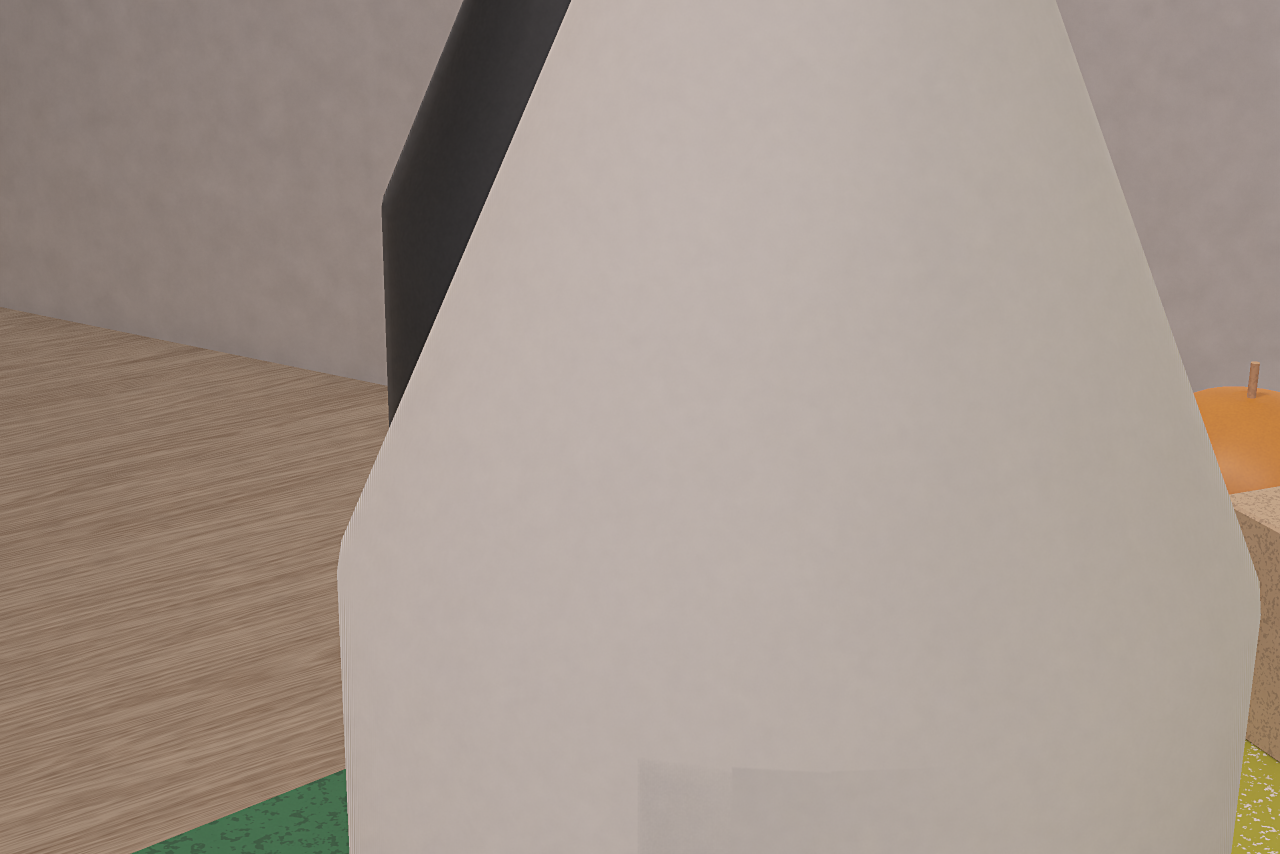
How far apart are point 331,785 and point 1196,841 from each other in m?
0.299

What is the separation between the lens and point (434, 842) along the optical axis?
0.150m

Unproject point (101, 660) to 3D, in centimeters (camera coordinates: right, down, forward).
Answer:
(-65.5, 28.4, 245.5)

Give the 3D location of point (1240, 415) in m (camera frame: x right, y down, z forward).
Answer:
(0.166, -0.003, 0.559)

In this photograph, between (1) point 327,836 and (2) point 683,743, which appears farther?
(1) point 327,836

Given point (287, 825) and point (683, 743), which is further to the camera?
point (287, 825)

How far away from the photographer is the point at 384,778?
0.155 metres

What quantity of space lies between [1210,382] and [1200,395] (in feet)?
7.340

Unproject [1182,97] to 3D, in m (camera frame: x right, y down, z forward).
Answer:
(0.709, -0.430, 2.634)

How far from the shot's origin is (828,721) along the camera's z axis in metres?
0.134

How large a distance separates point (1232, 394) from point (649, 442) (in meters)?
0.464

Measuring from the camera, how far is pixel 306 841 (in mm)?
406

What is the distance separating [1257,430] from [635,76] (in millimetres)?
446

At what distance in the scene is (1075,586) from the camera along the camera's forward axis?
139mm

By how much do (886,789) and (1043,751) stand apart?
0.037 feet

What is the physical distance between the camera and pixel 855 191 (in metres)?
0.137

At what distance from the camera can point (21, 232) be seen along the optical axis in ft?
12.416

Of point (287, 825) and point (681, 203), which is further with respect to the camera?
point (287, 825)

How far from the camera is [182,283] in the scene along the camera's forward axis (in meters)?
3.617

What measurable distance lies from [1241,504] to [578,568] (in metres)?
0.411

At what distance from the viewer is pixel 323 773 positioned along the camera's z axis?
2.201 meters
